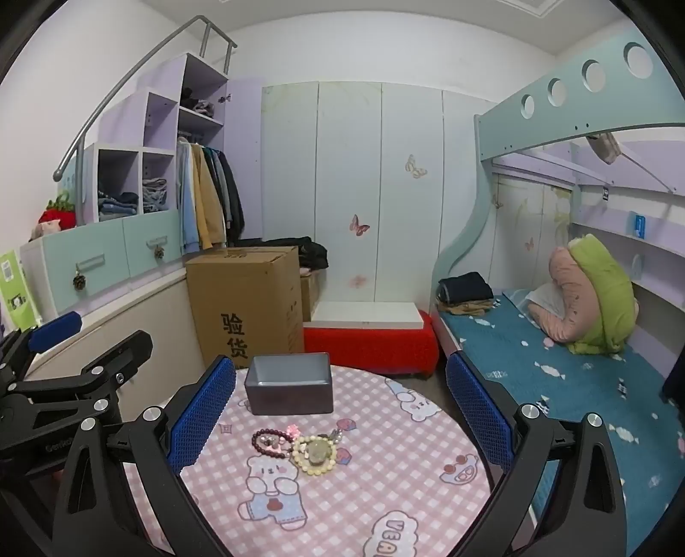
point (328, 150) vs point (219, 277) nearer camera	point (219, 277)
point (263, 294) vs point (170, 432) nearer camera	point (170, 432)
point (448, 349) vs point (319, 319) nearer camera	point (448, 349)
point (340, 108) z distance from camera	4.6 ft
